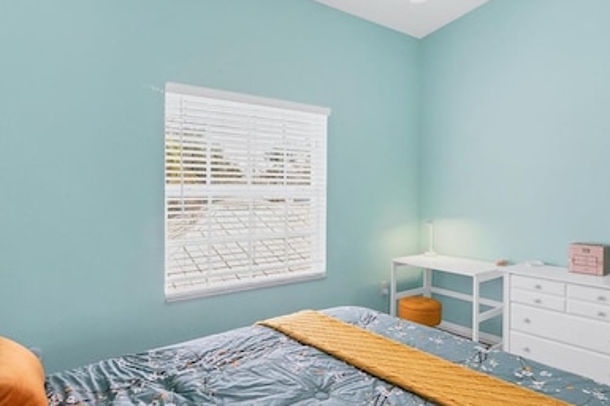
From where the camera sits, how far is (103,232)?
2491 millimetres

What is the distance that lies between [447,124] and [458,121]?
4.5 inches

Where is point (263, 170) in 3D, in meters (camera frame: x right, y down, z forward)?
(-0.30, -0.24, 3.18)

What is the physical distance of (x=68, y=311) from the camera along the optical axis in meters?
2.40

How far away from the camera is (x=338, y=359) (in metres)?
1.80

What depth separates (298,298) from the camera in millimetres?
3348

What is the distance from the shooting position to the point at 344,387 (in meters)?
1.56

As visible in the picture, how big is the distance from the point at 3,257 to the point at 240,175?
143 centimetres

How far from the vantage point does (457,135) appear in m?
3.77

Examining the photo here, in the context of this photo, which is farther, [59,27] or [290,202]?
[290,202]

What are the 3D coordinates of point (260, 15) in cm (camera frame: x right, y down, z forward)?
(-31, -133, 304)

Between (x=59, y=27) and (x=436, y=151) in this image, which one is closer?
(x=59, y=27)

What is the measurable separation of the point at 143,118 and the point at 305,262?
1.62 metres

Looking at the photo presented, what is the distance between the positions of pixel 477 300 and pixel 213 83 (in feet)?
7.85

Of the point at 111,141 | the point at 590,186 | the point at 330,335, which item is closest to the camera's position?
the point at 330,335

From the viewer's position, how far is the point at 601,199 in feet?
9.59

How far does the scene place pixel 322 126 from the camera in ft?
11.3

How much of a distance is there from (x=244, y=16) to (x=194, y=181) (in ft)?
3.90

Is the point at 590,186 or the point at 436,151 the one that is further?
the point at 436,151

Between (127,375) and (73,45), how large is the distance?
68.7 inches

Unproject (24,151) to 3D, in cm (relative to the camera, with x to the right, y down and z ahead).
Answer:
(-144, -27, 225)

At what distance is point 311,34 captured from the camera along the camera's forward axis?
331cm

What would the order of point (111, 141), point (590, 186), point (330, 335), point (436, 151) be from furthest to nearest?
point (436, 151), point (590, 186), point (111, 141), point (330, 335)
